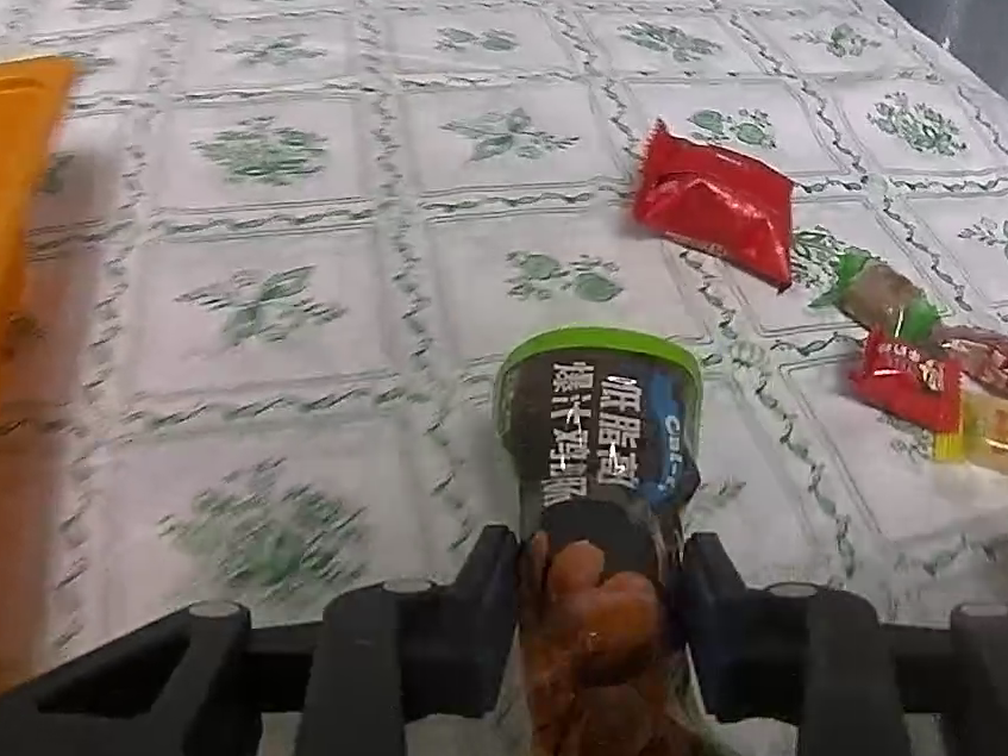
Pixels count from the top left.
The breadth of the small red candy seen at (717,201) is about 38 mm.
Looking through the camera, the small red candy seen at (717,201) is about 307 mm away.
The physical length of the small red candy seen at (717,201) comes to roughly 57 mm.
